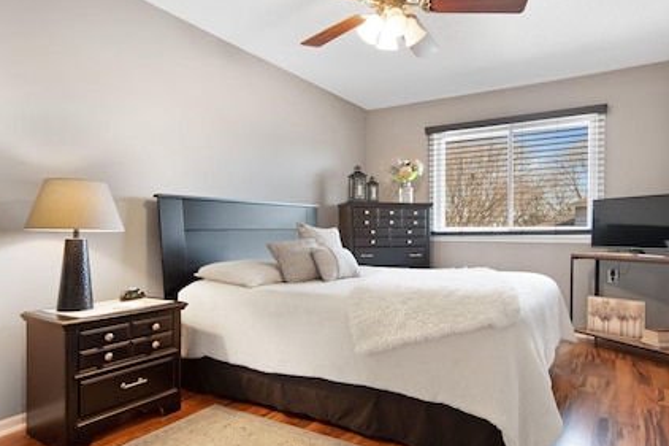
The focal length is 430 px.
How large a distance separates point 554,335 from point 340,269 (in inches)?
57.6

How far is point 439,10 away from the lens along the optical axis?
2.22 metres

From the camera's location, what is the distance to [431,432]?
1968mm

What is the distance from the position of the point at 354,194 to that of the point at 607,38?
2.72 metres

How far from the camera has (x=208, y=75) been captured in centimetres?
345

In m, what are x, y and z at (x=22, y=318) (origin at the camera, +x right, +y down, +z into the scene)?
(-1.60, 0.50, 2.35)

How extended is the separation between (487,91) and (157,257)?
12.0 ft

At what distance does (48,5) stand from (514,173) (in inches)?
160

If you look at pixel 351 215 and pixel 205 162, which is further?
pixel 351 215

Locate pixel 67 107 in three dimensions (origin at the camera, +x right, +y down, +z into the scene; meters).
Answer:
(-1.52, -0.66, 2.62)

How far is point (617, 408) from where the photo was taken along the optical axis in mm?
2367

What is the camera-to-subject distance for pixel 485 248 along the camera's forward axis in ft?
14.9

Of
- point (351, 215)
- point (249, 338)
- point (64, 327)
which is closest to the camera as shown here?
point (64, 327)

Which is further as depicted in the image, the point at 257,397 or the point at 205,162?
the point at 205,162

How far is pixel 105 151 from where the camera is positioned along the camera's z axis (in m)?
2.80

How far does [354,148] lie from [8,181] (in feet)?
11.5

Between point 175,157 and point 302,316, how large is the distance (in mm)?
1602

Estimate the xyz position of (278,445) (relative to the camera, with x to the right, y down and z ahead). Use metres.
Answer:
(-0.26, 1.08, 2.09)

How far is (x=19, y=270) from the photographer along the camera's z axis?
7.92 feet

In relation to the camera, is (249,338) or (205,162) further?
(205,162)

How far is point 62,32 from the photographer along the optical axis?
2602mm

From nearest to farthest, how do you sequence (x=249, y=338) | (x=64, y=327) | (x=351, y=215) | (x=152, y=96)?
1. (x=64, y=327)
2. (x=249, y=338)
3. (x=152, y=96)
4. (x=351, y=215)

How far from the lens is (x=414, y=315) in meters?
2.02
